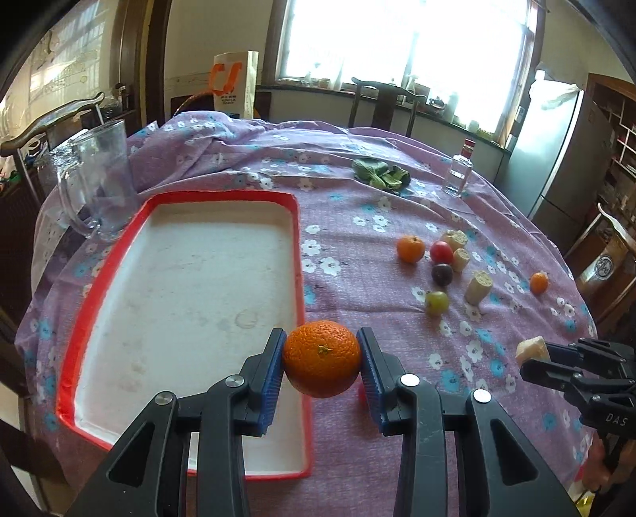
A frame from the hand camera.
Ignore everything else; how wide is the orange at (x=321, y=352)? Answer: approx. 3.5 cm
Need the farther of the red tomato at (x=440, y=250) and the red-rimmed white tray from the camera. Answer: the red tomato
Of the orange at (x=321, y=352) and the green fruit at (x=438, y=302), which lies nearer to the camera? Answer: the orange
